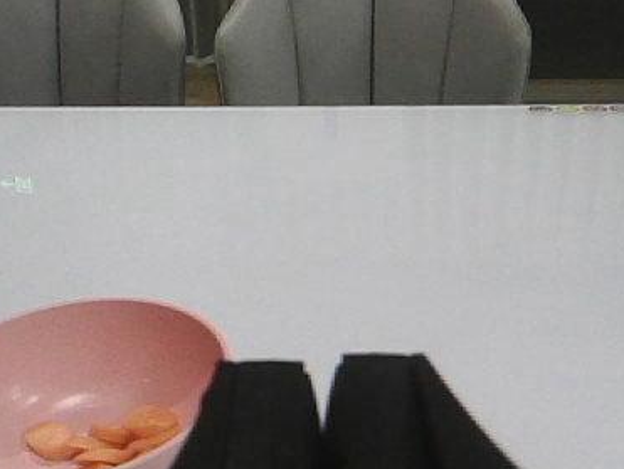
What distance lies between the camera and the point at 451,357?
0.467m

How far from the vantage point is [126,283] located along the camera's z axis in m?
0.553

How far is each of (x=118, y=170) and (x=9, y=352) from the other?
36.8cm

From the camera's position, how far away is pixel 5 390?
0.386 m

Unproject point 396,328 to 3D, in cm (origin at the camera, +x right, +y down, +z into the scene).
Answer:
(5.0, 5.6, 49.5)

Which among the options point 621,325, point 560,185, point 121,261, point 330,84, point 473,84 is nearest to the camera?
point 621,325

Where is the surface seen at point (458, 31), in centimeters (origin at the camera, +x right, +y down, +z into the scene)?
(21.5, -29.9, 120.8)

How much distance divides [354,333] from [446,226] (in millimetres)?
165

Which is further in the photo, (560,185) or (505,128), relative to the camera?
(505,128)

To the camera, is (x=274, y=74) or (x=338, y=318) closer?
(x=338, y=318)

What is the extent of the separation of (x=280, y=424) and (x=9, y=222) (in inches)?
23.39

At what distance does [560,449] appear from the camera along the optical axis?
398 mm

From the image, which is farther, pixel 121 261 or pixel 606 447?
pixel 121 261

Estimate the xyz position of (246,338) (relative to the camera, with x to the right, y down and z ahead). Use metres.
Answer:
(-0.038, 0.061, 0.488)

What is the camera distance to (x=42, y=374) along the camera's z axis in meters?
0.399

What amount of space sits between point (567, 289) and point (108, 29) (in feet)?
3.202

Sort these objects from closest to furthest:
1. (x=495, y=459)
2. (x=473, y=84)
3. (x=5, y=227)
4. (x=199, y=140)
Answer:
(x=495, y=459) < (x=5, y=227) < (x=199, y=140) < (x=473, y=84)

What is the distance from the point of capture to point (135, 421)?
38.6 centimetres

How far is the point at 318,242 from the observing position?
1.971ft

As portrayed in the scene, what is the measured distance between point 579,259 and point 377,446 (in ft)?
1.653

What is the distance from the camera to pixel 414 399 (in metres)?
0.104

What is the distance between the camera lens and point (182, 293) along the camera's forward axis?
0.538 m

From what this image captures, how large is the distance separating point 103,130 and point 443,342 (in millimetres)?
491
